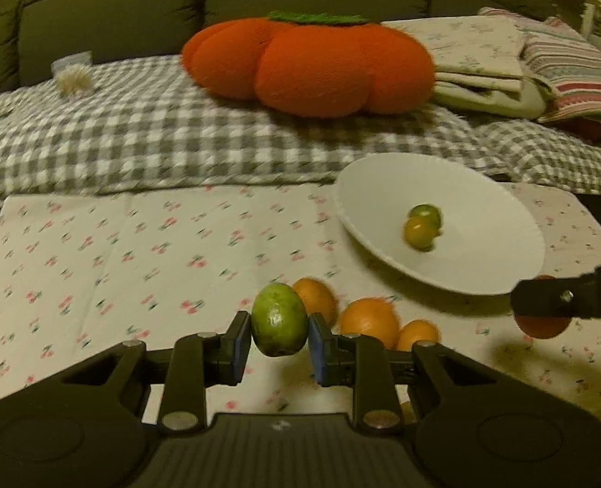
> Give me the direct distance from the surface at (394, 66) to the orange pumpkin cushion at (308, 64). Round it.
4 inches
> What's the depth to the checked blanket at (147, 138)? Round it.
14 inches
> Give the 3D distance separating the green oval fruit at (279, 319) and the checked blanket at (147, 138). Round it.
12 inches
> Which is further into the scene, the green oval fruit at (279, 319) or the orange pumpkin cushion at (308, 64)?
the orange pumpkin cushion
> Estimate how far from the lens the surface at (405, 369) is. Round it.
4 inches
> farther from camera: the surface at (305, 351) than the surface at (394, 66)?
no
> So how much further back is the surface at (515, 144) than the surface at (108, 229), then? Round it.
6 inches
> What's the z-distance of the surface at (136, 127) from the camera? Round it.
14 inches
